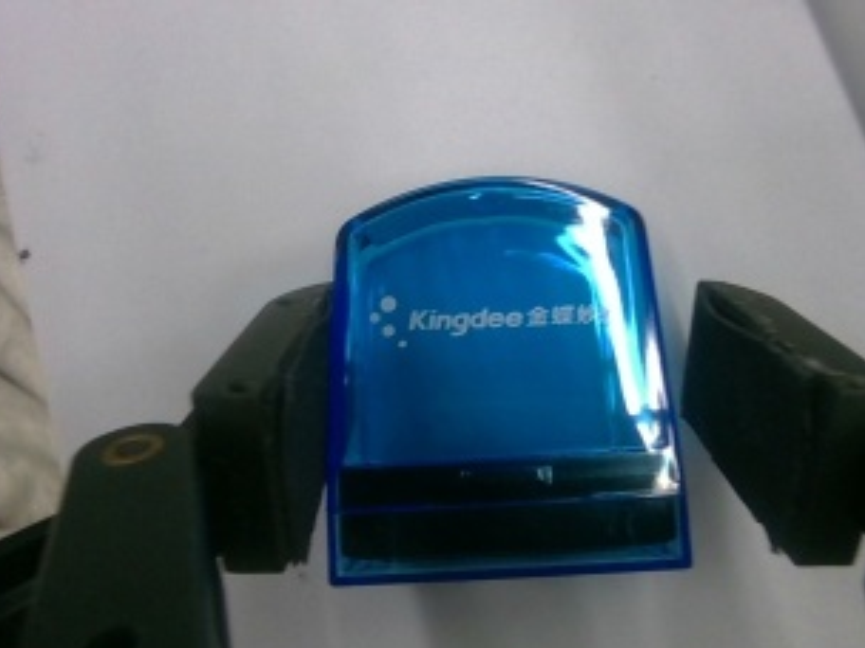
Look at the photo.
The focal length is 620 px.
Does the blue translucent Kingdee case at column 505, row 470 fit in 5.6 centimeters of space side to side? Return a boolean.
true
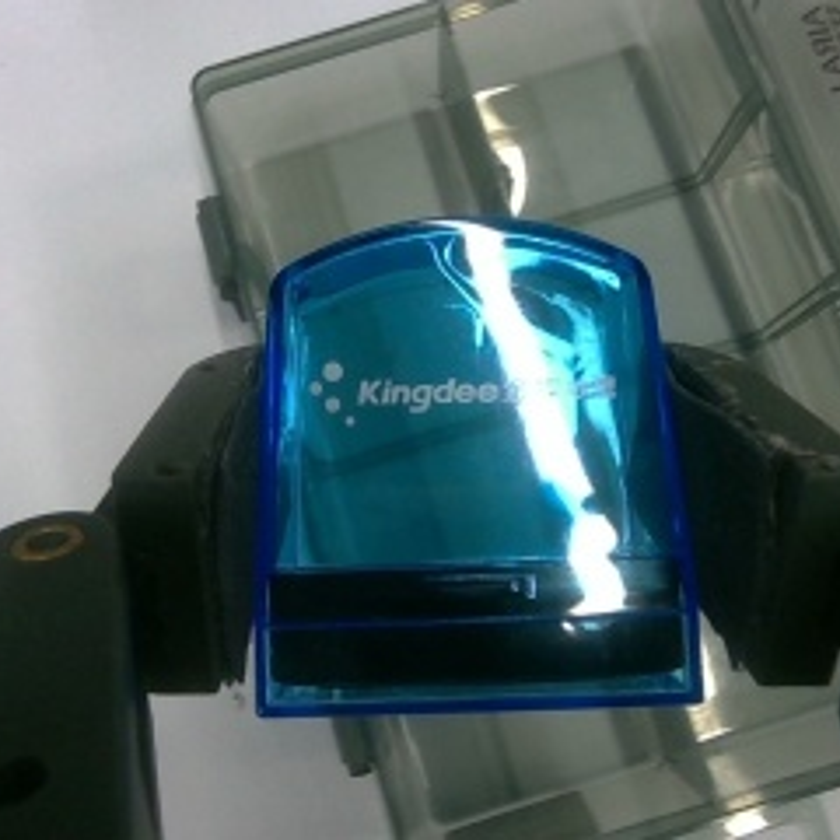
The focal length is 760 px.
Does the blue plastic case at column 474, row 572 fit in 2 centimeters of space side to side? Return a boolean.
false
